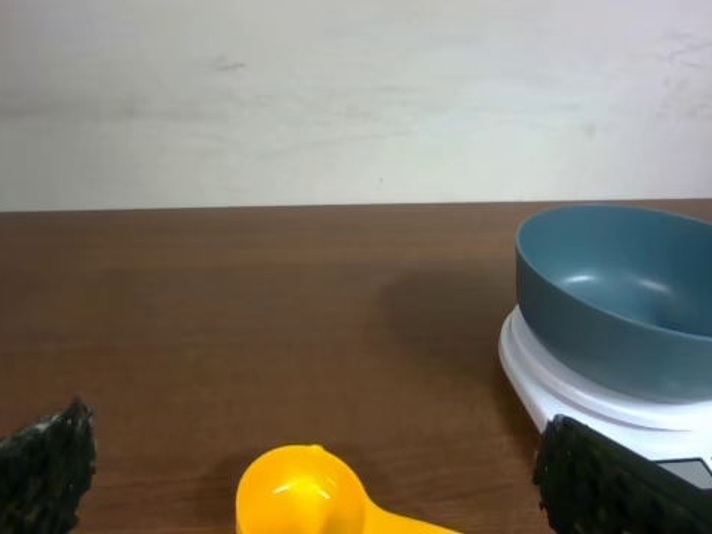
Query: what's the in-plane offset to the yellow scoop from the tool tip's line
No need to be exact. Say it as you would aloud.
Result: one centimetre to the left, fourteen centimetres down
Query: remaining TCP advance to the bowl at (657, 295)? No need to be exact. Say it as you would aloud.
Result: twenty-five centimetres
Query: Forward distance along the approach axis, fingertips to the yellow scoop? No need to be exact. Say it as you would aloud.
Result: ten centimetres
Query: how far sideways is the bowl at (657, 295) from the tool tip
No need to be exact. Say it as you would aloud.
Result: twenty-five centimetres to the right
